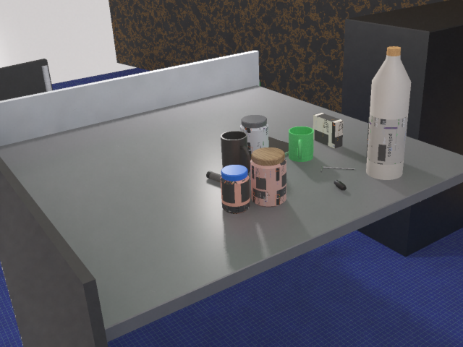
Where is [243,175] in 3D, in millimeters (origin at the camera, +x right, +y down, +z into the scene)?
(26, 4, 1169)

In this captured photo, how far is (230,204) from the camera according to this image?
1190mm

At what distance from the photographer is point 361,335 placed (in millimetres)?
2008

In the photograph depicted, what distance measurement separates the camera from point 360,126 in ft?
5.449

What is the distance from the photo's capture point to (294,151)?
1438 mm

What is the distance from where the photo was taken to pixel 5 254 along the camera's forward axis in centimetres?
160.6

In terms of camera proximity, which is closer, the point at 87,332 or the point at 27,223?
the point at 87,332

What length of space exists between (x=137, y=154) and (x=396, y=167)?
707 mm

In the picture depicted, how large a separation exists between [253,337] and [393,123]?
109.2 centimetres

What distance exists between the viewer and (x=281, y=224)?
1.154 meters

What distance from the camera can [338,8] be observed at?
3.908 metres

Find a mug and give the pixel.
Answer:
[235,149]

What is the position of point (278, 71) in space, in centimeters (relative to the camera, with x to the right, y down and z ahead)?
(38.7, -84.3, 451.3)

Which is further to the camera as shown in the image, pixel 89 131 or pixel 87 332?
pixel 89 131

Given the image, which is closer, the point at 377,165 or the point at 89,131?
the point at 377,165

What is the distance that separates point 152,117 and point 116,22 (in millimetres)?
4467

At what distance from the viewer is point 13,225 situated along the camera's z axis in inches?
50.69

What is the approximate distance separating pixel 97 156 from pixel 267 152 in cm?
56.7
